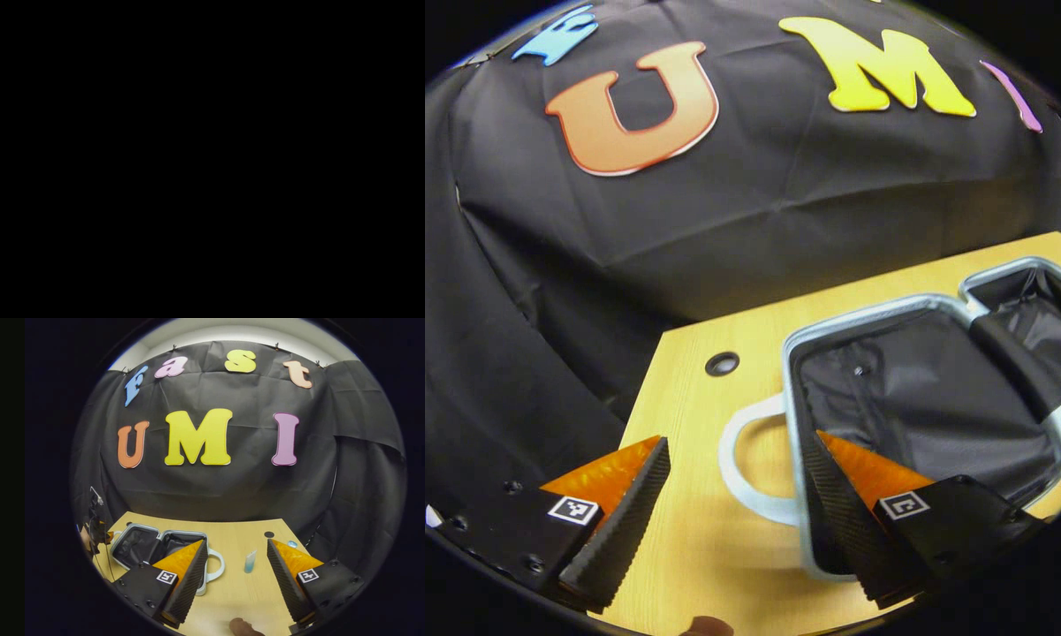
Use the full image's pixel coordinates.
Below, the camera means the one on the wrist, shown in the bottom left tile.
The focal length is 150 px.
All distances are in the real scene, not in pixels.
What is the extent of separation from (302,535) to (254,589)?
70.9 cm

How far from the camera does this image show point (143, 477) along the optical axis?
0.847 m

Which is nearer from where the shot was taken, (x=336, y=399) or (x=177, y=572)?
(x=177, y=572)

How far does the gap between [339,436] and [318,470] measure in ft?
1.132

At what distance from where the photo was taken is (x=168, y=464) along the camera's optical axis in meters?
0.785

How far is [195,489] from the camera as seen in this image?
79.9 centimetres

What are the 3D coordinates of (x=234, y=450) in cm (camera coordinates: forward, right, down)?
(73.4, 10.8, -15.9)

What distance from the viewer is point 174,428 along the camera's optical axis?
2.424ft

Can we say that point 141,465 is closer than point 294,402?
No

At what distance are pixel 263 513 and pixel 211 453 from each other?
1.615 ft

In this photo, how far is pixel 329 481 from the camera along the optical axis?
2.385 ft

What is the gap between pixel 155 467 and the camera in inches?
32.10

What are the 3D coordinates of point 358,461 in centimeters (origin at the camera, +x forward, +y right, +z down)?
(53.4, 85.3, -14.4)

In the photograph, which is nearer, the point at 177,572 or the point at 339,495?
the point at 177,572

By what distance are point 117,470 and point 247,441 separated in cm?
88.0

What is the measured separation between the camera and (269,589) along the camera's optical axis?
0.324m

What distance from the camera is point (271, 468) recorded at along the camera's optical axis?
731mm

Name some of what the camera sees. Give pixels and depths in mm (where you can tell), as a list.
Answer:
- suitcase (157, 548)
- small blue tube (249, 562): 395 mm
- wooden table (237, 592): 338 mm
